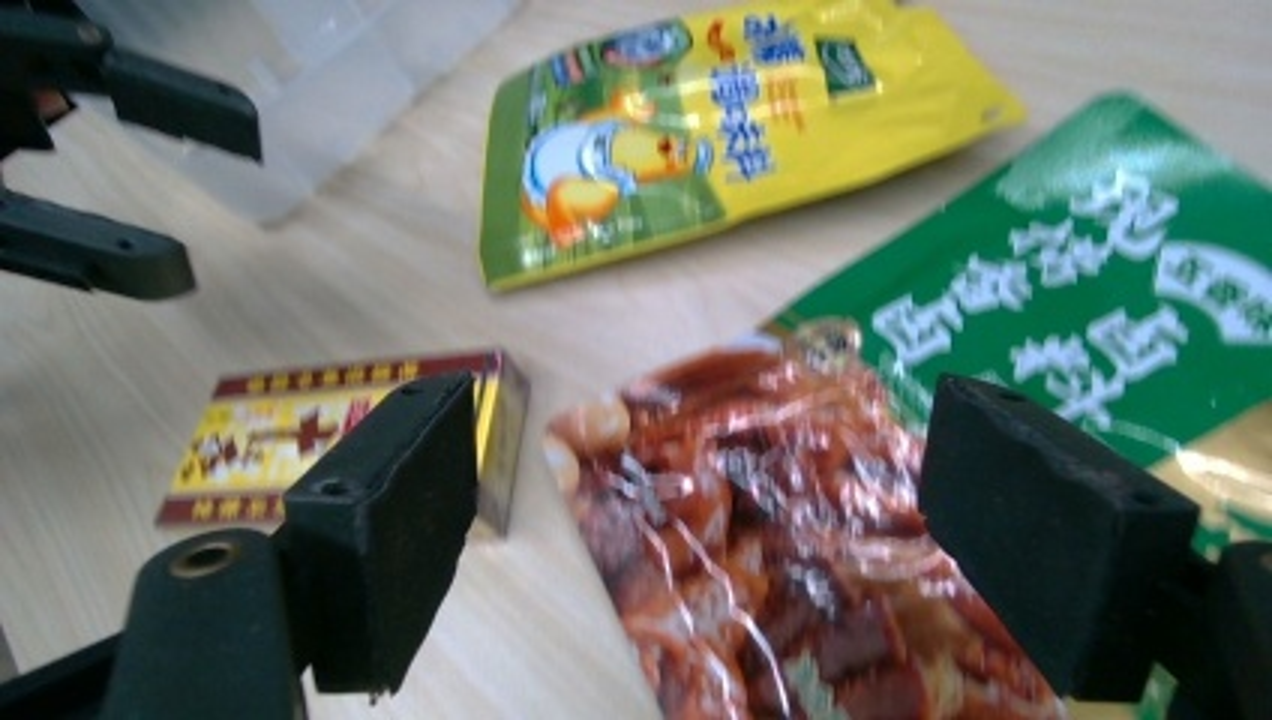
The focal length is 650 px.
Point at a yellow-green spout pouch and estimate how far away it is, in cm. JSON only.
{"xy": [721, 112], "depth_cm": 26.3}
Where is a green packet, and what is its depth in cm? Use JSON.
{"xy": [1081, 301], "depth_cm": 19.1}
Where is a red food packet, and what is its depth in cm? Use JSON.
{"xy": [751, 556], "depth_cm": 17.5}
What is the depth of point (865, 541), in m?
0.169
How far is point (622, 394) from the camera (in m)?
0.218
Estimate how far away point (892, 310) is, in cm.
20.4
